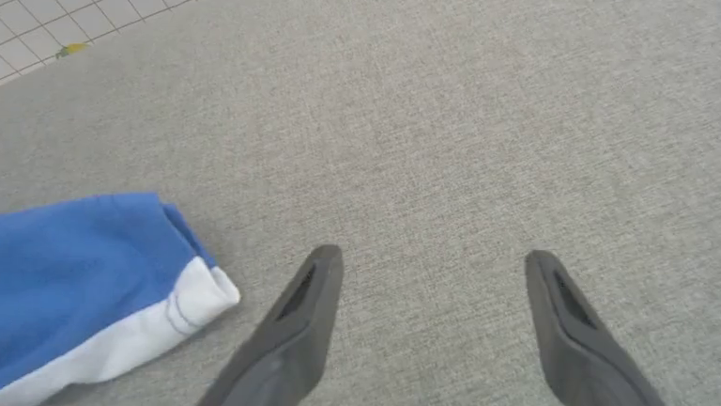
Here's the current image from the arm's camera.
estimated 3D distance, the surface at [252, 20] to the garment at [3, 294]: 20 centimeters
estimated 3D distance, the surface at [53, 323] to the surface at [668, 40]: 27 centimeters
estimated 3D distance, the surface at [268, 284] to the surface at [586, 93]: 14 centimeters
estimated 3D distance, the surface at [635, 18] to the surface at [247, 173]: 19 centimeters
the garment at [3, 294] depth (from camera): 18 centimeters
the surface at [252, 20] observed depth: 30 centimeters
